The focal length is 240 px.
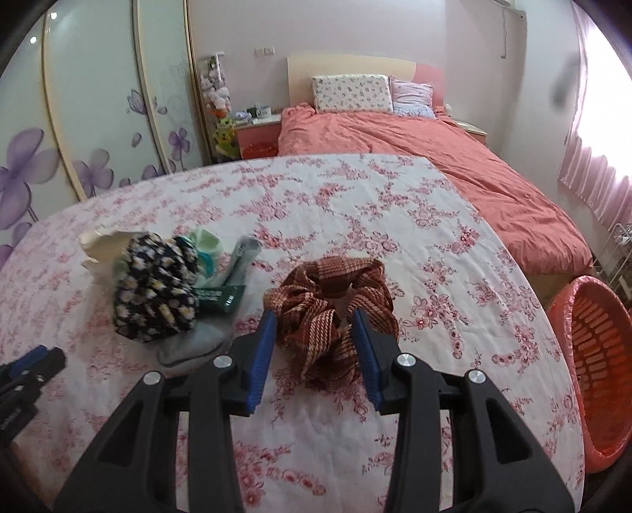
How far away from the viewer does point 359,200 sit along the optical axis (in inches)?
11.01

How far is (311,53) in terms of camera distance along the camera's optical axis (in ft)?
5.303

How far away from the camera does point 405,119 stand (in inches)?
63.90

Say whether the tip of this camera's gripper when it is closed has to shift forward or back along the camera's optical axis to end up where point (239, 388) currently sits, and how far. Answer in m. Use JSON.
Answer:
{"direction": "back", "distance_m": 0.064}

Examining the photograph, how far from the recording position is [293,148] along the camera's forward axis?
1.190 m

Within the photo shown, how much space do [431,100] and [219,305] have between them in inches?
99.08

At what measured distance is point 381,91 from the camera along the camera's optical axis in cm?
168.6

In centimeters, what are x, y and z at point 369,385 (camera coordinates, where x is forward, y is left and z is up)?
(7.3, -1.9, -4.3)

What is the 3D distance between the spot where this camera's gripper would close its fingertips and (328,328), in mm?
8

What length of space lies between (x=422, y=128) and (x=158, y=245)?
1.886 metres

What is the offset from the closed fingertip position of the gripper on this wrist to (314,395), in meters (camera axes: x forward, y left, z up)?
(0.001, 0.001, -0.047)

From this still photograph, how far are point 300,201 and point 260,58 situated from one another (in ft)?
7.412

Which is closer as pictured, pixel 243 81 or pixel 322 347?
pixel 322 347

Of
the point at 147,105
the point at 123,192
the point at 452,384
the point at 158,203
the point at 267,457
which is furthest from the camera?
the point at 147,105

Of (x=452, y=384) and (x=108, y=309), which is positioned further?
(x=108, y=309)

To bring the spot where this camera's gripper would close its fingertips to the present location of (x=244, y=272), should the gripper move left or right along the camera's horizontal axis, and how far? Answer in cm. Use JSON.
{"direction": "left", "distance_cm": 5.1}

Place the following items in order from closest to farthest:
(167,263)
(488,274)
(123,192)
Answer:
1. (167,263)
2. (488,274)
3. (123,192)

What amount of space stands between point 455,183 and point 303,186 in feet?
2.816

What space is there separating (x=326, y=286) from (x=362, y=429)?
94 millimetres

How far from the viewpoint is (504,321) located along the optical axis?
0.498 ft

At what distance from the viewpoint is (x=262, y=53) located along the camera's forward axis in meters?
1.589

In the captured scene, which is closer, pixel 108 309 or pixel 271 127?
pixel 108 309

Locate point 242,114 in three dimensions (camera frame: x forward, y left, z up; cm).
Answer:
(181.1, 63.7, 127.3)

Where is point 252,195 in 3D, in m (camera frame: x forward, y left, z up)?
(0.297, 0.080, 0.080)

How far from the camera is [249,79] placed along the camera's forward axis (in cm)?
175.6

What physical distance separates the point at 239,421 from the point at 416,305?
0.487 ft

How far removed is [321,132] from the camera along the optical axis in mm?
1351
